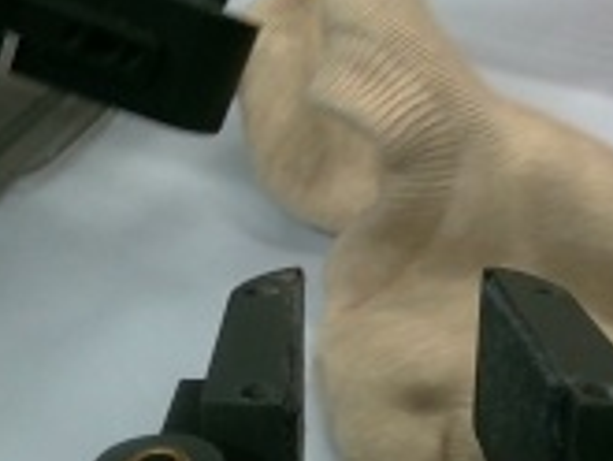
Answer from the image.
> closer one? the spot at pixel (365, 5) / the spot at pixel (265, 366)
spot at pixel (265, 366)
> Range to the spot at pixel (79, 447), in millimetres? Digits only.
142
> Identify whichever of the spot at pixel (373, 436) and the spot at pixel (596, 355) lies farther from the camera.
spot at pixel (373, 436)
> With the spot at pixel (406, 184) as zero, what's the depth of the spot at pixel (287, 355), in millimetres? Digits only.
-45
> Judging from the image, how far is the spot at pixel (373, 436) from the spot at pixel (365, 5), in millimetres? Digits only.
69
